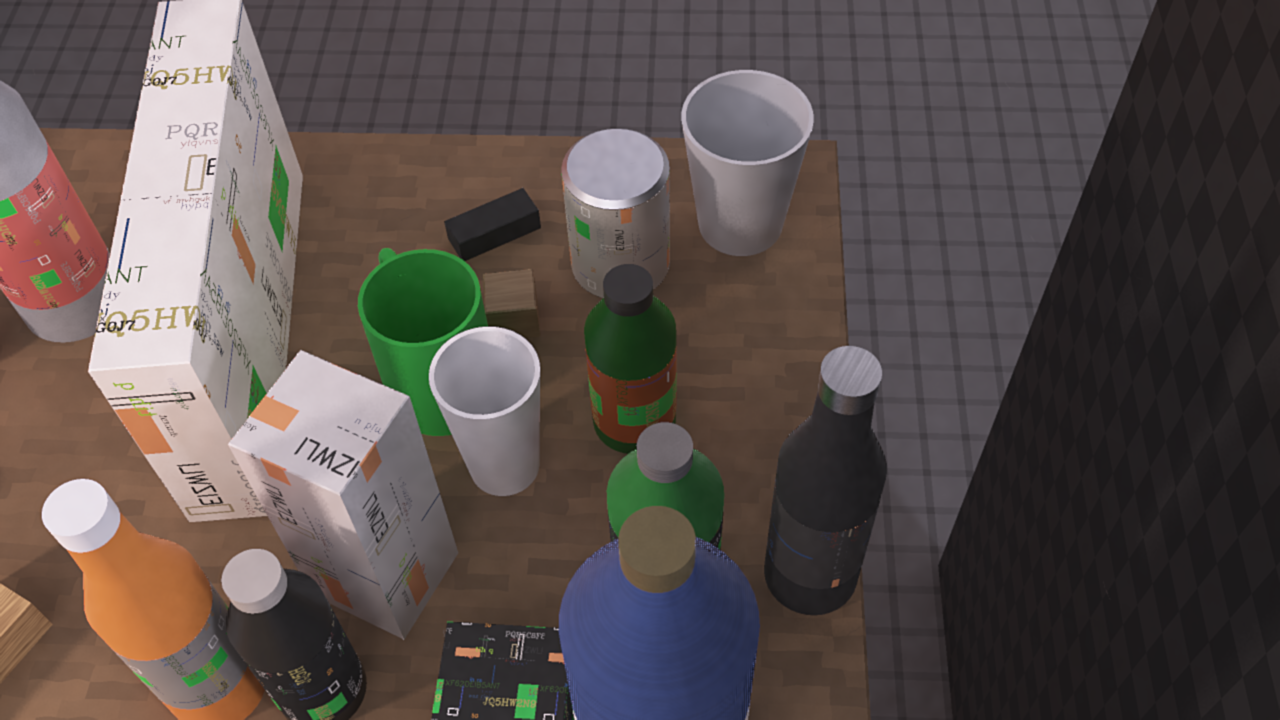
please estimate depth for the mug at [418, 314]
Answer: 900 mm
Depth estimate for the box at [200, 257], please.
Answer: 755 mm
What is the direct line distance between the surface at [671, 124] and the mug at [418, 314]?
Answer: 1330 mm
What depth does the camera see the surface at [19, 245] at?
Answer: 858 mm
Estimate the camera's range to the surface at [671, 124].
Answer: 2163 mm
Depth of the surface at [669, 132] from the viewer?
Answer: 2152 mm
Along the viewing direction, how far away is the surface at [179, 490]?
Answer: 825 mm
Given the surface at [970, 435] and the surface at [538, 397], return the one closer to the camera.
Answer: The surface at [538, 397]
